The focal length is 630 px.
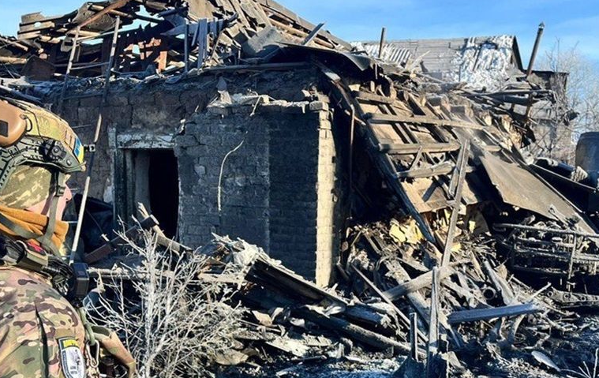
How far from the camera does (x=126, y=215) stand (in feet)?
27.8

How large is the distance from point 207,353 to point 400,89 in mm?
4820

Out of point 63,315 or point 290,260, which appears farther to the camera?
point 290,260

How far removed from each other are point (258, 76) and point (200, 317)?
3.78m

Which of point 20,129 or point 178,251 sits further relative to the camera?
point 178,251

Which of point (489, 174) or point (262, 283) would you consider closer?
point (262, 283)

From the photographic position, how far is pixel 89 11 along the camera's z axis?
442 inches

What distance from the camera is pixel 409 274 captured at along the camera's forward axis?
7302 millimetres

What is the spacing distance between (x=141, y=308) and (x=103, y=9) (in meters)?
7.91

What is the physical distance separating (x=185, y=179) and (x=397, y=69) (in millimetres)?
2868

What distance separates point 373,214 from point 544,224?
2.44 meters

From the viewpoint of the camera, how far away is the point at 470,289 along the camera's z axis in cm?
743

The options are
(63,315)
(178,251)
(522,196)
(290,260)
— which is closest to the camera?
(63,315)

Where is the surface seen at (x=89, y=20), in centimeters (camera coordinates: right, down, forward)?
(-370, -297, 1098)

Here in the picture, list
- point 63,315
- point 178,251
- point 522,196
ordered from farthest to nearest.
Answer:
point 522,196, point 178,251, point 63,315

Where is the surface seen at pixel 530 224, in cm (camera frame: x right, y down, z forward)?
(305, 48, 850)

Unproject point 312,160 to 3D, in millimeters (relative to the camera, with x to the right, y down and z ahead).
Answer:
(131, -305, 6859)

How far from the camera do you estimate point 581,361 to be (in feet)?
19.5

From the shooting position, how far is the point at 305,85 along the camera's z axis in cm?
724

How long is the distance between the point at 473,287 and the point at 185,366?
4103 millimetres

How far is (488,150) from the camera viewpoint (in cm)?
914

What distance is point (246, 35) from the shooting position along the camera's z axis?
8182 mm

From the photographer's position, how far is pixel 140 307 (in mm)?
4569
